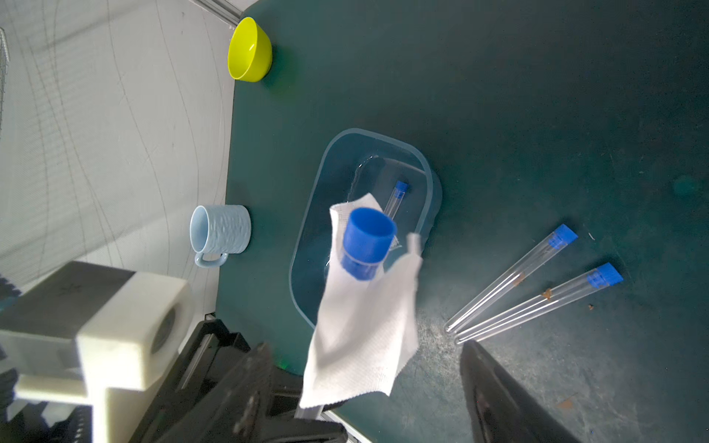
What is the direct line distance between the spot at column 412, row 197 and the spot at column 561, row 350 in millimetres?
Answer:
205 mm.
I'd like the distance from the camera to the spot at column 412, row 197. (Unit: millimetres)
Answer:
322 mm.
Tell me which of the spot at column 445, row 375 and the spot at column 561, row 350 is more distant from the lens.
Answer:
The spot at column 445, row 375.
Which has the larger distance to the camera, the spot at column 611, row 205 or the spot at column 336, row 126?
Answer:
The spot at column 336, row 126.
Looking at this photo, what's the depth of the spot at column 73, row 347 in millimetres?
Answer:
82 mm.
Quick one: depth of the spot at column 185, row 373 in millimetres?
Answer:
127 mm.
